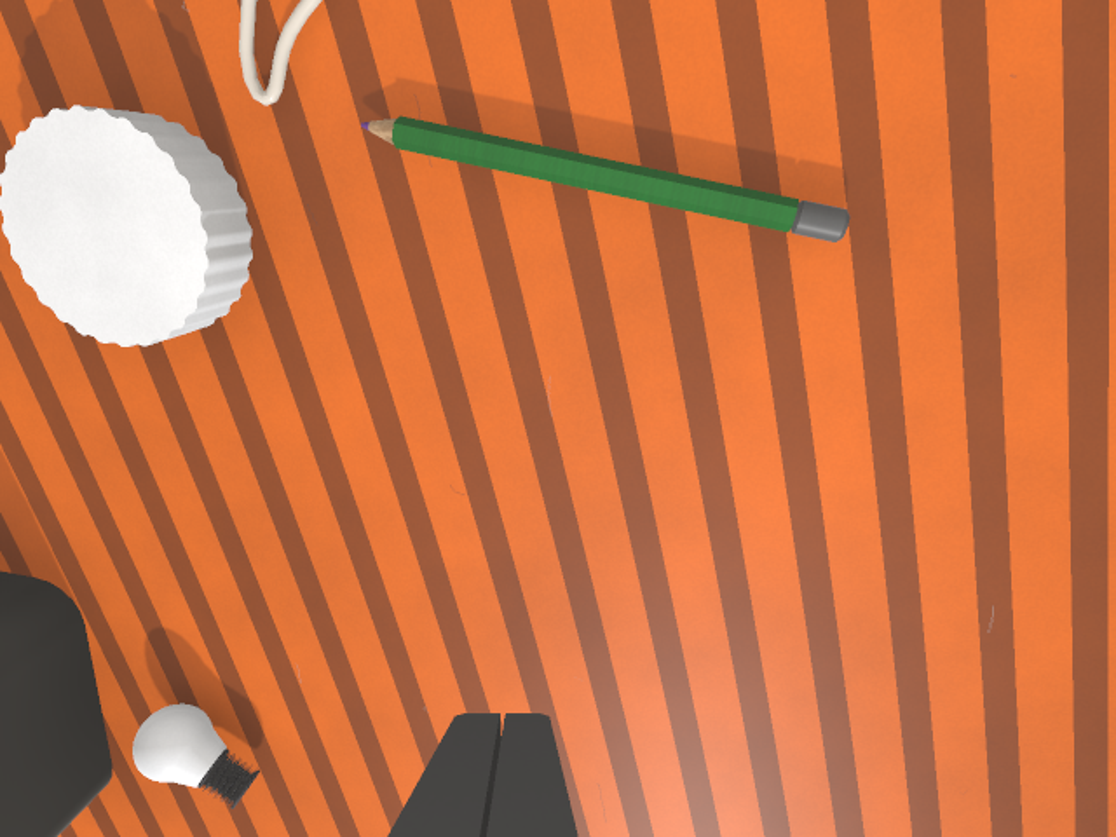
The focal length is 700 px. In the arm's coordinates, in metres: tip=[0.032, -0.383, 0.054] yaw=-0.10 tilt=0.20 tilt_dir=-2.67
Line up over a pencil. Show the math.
Pencil: at (614, 178)
Going straight down, the gripper lands at: (588, 479)
Gap right in the picture: about 0.006 m
Gap up in the picture: about 0.077 m
Picture right, in the arm's axes = (cos(yaw), sin(yaw)) = (cos(-0.10), sin(-0.10)) = (0.995, -0.100)
Picture up, in the arm's axes = (-sin(yaw), cos(yaw)) = (0.100, 0.995)
Move = gap right * picture right + gap up * picture up = 0.006 * (0.995, -0.100) + 0.077 * (0.100, 0.995) = (0.014, 0.076) m
New position = tip + move = (0.032, -0.383) + (0.014, 0.076) = (0.046, -0.307) m
Length of the move = sqrt(0.014^2 + 0.076^2) = 0.077 m
Lined up to begin with (within 0.02 m)? 0.077 >= 0.02, so no
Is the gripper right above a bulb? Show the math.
Bulb: at (189, 754)
Going straight down, the gripper lands at: (588, 479)
Gap right in the picture: about -0.128 m
Gap up in the picture: about -0.099 m
Picture right, in the arm's axes = (cos(yaw), sin(yaw)) = (cos(-0.10), sin(-0.10)) = (0.995, -0.100)
Picture up, in the arm's axes = (-sin(yaw), cos(yaw)) = (0.100, 0.995)
Move = gap right * picture right + gap up * picture up = -0.128 * (0.995, -0.100) + (-0.099) * (0.100, 0.995) = (-0.137, -0.086) m
New position = tip + move = (0.032, -0.383) + (-0.137, -0.086) = (-0.105, -0.469) m
Length of the move = sqrt((-0.137)^2 + (-0.086)^2) = 0.162 m
Lined up (within 0.02 m)? 0.162 >= 0.02, so no
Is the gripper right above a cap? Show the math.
Cap: at (124, 224)
Going straight down, the gripper lands at: (588, 479)
Gap right in the picture: about -0.111 m
Gap up in the picture: about 0.067 m
Picture right, in the arm's axes = (cos(yaw), sin(yaw)) = (cos(-0.10), sin(-0.10)) = (0.995, -0.100)
Picture up, in the arm's axes = (-sin(yaw), cos(yaw)) = (0.100, 0.995)
Move = gap right * picture right + gap up * picture up = -0.111 * (0.995, -0.100) + 0.067 * (0.100, 0.995) = (-0.104, 0.078) m
New position = tip + move = (0.032, -0.383) + (-0.104, 0.078) = (-0.072, -0.305) m
Length of the move = sqrt((-0.104)^2 + 0.078^2) = 0.130 m
Lined up (within 0.02 m)? 0.130 >= 0.02, so no
